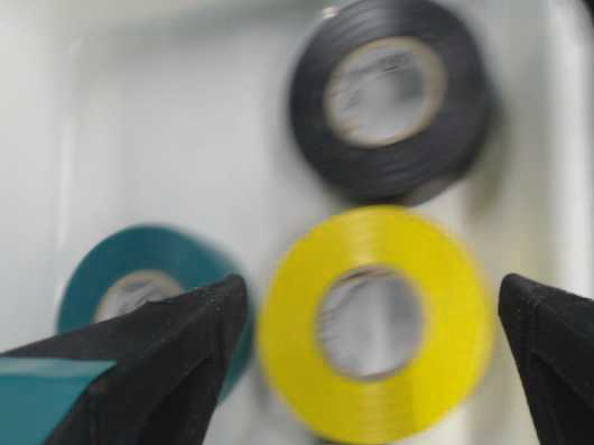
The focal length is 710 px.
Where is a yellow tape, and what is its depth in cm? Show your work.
Position in the image: (347, 409)
Opposite edges: (286, 399), (464, 250)
Apparent size = sqrt((464 - 286)^2 + (399 - 250)^2) = 232 px
Real size: about 7.2 cm
Distance from the camera = focal length * real size / apparent size = 710 * 7.2 / 232 = 22.0 cm
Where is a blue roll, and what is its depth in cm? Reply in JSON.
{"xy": [142, 263], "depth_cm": 24.9}
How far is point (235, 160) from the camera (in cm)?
26.2
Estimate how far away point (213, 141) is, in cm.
26.6
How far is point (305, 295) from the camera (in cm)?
22.6
